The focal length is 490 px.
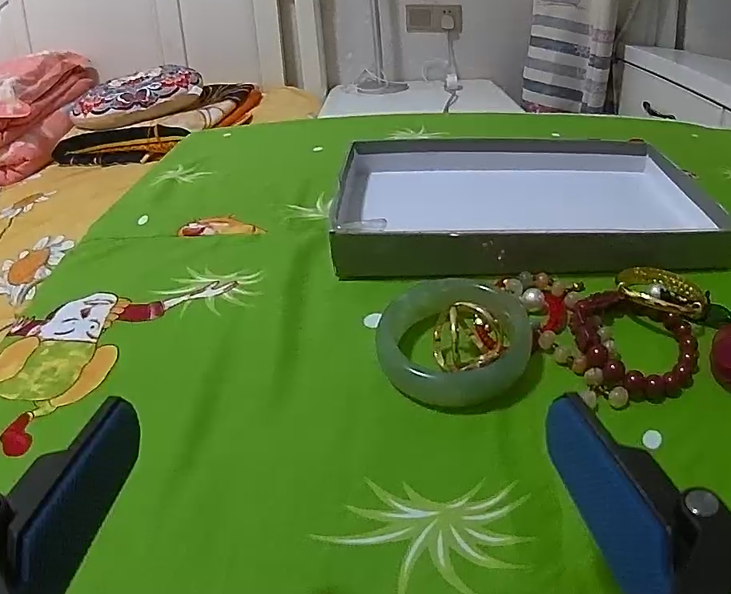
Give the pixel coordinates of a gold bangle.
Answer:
[666, 293]

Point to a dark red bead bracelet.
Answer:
(638, 357)

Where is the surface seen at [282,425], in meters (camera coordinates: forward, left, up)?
(0.223, 0.038, -0.060)

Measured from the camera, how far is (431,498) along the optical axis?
188mm

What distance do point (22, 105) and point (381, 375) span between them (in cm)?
133.2

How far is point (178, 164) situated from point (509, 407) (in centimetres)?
45.1

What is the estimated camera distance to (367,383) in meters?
0.242

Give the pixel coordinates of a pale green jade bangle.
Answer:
(454,341)

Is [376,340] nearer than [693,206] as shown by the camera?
Yes

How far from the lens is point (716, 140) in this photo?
0.515 m

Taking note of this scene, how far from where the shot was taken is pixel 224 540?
17.4 cm

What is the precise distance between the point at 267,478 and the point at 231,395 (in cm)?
5.5

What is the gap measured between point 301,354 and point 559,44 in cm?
117.7

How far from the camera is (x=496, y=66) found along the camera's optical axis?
1.418m

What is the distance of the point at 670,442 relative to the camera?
0.631 feet

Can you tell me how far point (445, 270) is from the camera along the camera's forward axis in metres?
0.306

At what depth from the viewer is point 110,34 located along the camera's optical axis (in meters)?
1.318

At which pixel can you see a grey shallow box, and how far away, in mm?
(534, 249), 295 mm

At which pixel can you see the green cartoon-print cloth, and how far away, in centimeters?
[266,457], 20.8 centimeters

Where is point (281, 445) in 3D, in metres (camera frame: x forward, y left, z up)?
(0.214, 0.037, -0.067)

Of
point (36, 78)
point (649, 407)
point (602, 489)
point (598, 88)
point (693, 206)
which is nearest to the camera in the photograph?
point (602, 489)

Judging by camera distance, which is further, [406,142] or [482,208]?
[406,142]
